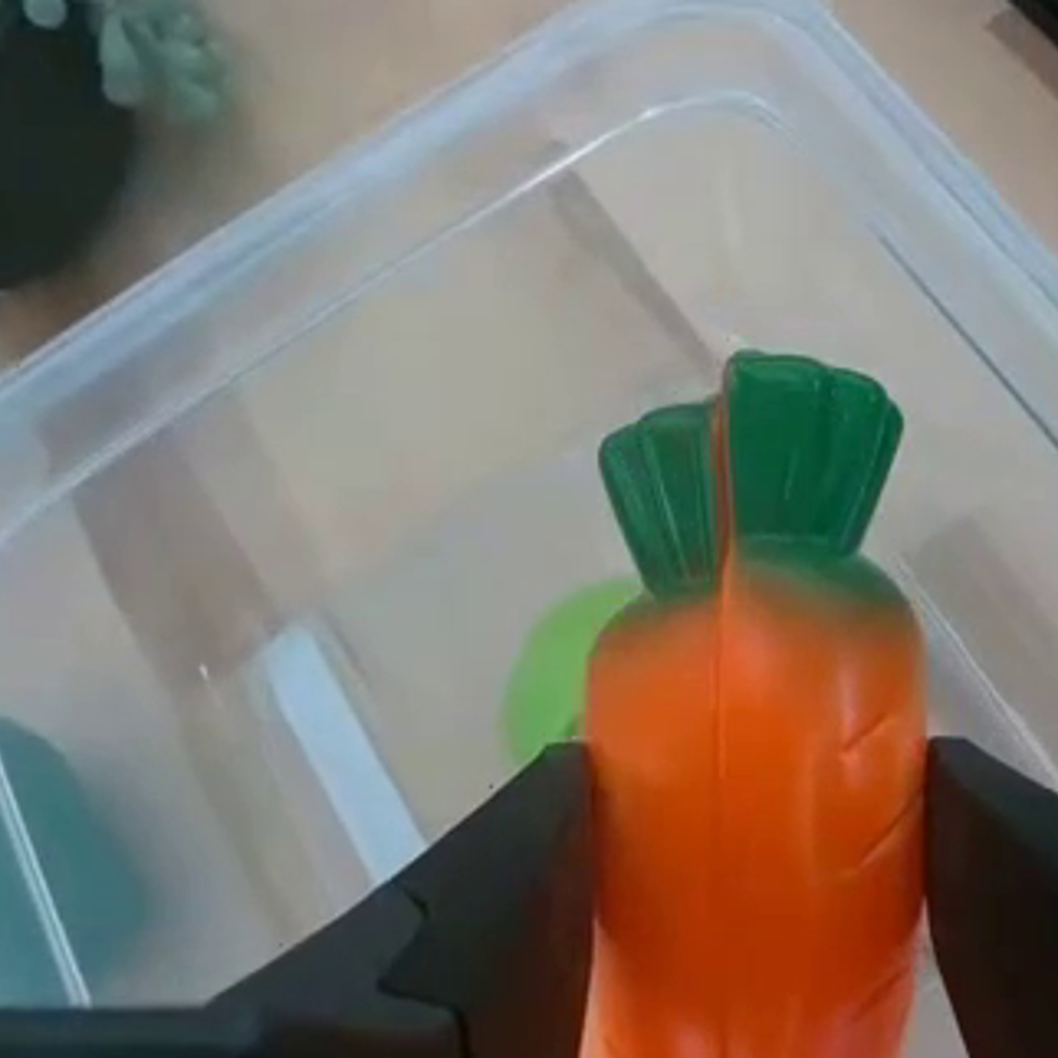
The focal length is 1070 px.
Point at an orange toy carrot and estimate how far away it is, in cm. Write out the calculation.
Pixel: (757, 711)
Endpoints: (596, 768), (921, 768)
Size in pixels = 921 - 596 = 325 px
Actual size ≈ 3.0 cm
Distance from the camera = focal length × actual size / size in pixels = 1070 × 3.0 / 325 = 9.9 cm
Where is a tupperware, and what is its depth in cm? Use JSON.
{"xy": [215, 553], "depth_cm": 22.2}
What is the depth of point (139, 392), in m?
0.162
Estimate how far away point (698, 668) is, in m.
0.097
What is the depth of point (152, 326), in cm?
15.6
